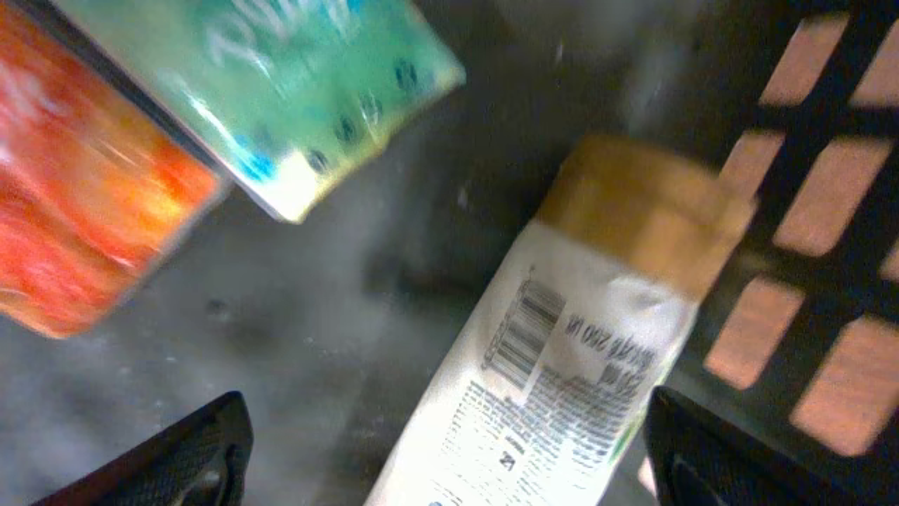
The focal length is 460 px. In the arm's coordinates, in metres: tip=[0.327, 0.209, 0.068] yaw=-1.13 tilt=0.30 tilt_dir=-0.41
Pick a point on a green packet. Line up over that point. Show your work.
Green packet: pixel (291, 79)
Where the gripper would land: (412, 323)
Offset right in the image ≈ -0.027 m
Offset up in the image ≈ 0.067 m
Image right, in the arm's axes = (cos(yaw), sin(yaw)) = (cos(-1.13), sin(-1.13)) = (0.427, -0.904)
Image up, in the arm's axes = (-sin(yaw), cos(yaw)) = (0.904, 0.427)
Move = offset right × image right + offset up × image up = -0.027 × (0.427, -0.904) + 0.067 × (0.904, 0.427) = (0.049, 0.053) m
Target = tip + move = (0.327, 0.209) + (0.049, 0.053) = (0.376, 0.262) m
Distance to move = √(0.049² + 0.053²) = 0.072 m
Already lined up (within 0.02 m)? 0.072 ≥ 0.02, so no
